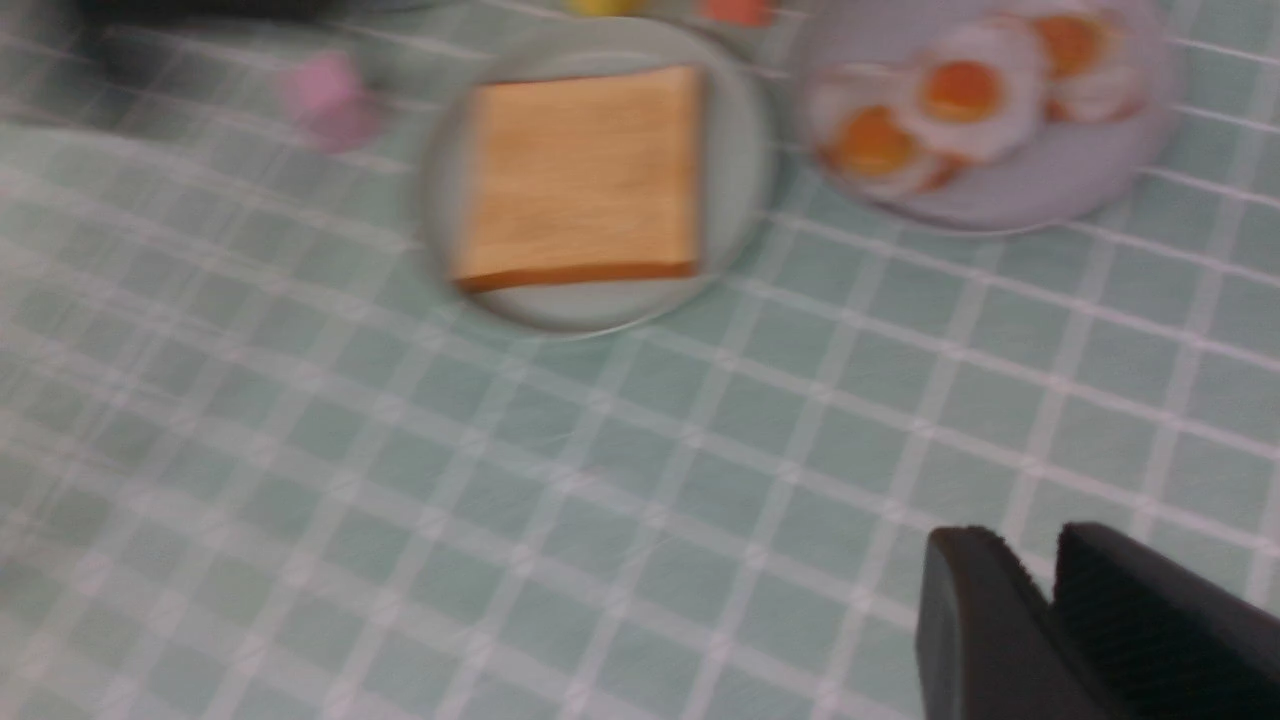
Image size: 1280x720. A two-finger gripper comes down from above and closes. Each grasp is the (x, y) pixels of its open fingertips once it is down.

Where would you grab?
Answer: [[294, 136], [388, 93]]

